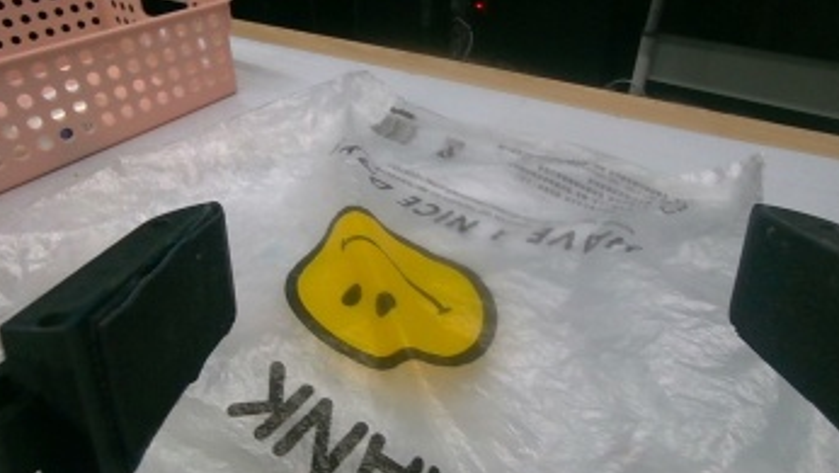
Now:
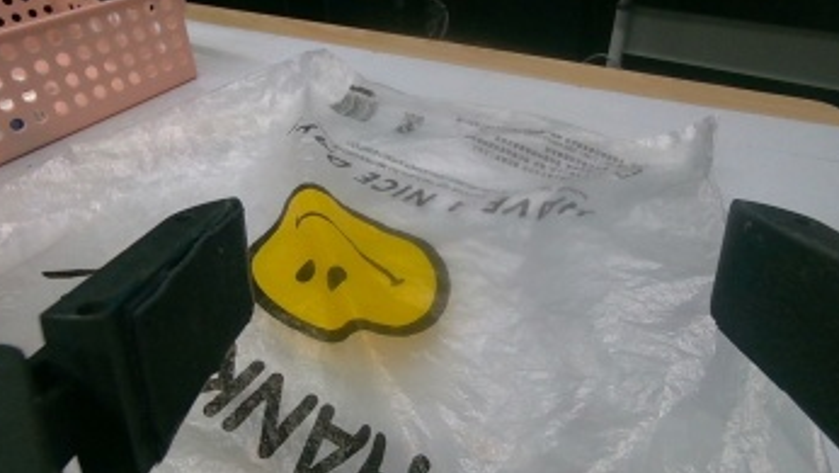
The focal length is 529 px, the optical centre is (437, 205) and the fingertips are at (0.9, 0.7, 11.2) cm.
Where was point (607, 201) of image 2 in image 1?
[654, 236]
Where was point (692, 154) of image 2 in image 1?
[738, 192]
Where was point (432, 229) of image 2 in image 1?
[477, 257]
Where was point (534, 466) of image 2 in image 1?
out of view
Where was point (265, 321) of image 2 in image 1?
[314, 345]
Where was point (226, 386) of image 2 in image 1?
[276, 410]
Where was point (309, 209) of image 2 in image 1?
[355, 232]
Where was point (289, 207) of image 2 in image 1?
[334, 229]
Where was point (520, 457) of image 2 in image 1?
out of view
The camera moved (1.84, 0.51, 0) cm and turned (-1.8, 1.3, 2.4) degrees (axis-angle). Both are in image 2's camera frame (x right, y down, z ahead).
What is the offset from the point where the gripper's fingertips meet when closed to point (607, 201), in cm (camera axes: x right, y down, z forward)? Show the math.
Same point in image 1: (654, 236)
Lens distortion: small
Without the rotation = (654, 236) rotated by (1.8, -1.3, -2.4) degrees = (641, 210)
Parallax in x = 641 - 607 = 34 px
Pixels from centre = 641 - 437 = 204 px
Depth = (focal length * move right - pixels from centre * move ahead) / parallax = (529 * 1.84 - 204 * 0) / 34 = (973.36 - 0) / 34 = 973.36 / 34 = 28.6 cm
Right of the camera = (x - centre x) * depth / focal length = (607 - 437) * 28.6 / 529 = 9.2 cm
Down from the camera = (y - centre y) * depth / focal length = (201 - 205) * 28.6 / 529 = -0.2 cm
From the fingertips = (right, down, depth) - fingertips = (9.2, -0.2, 28.6) - (0.9, 0.7, 11.2) = (8.3, -0.9, 17.4) cm
Between the fingers? no
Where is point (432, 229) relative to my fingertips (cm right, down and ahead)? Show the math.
Same point in image 1: (477, 257)
Lens distortion: small
Without the rotation = (477, 257) rotated by (1.8, -1.3, -2.4) degrees = (467, 239)
Parallax in x = 467 - 432 = 35 px
Pixels from centre = 467 - 437 = 30 px
Depth = (focal length * move right - pixels from centre * move ahead) / parallax = (529 * 1.84 - 30 * 0) / 35 = (973.36 - 0) / 35 = 973.36 / 35 = 27.8 cm
Right of the camera = (x - centre x) * depth / focal length = (432 - 437) * 27.8 / 529 = -0.3 cm
Down from the camera = (y - centre y) * depth / focal length = (229 - 205) * 27.8 / 529 = 1.3 cm
From the fingertips = (right, down, depth) - fingertips = (-0.3, 1.3, 27.8) - (0.9, 0.7, 11.2) = (-1.2, 0.6, 16.6) cm
Between the fingers? no
